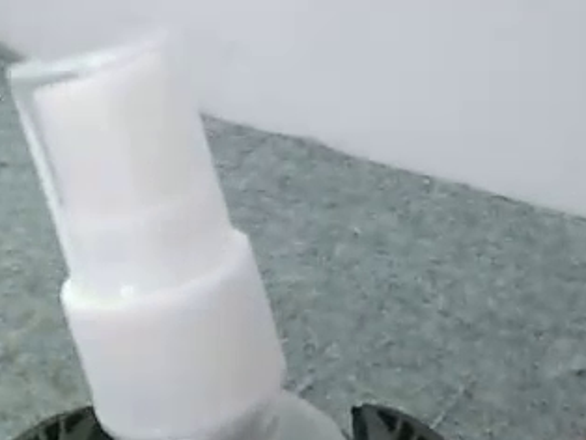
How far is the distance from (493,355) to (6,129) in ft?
1.275

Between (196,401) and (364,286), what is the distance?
36.8 cm

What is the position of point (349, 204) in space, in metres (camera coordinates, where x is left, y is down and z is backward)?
(-0.034, -0.010, -0.511)

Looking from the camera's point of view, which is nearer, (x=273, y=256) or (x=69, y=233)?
(x=69, y=233)

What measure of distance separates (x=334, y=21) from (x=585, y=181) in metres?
0.172

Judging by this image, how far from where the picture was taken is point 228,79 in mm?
579

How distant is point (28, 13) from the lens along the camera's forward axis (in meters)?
0.653

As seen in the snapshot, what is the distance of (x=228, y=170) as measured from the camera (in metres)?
0.546

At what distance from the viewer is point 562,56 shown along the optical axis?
44.7 cm

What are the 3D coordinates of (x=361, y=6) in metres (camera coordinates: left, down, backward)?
(-0.039, -0.123, -0.493)

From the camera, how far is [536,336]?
415 mm

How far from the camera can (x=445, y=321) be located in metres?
0.427

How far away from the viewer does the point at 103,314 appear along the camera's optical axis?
0.085 m

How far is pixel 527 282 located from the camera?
0.447 meters

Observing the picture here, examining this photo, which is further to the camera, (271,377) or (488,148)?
(488,148)

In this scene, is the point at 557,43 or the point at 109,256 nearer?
the point at 109,256

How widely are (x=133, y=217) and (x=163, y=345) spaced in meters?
0.013

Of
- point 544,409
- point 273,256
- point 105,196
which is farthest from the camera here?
point 273,256

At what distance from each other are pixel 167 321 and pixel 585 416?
1.090 feet

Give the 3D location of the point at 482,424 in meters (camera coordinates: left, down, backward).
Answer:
(-0.084, 0.091, -0.373)

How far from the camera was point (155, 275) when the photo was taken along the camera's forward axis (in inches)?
3.28

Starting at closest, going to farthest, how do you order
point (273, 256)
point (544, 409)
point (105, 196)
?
point (105, 196), point (544, 409), point (273, 256)
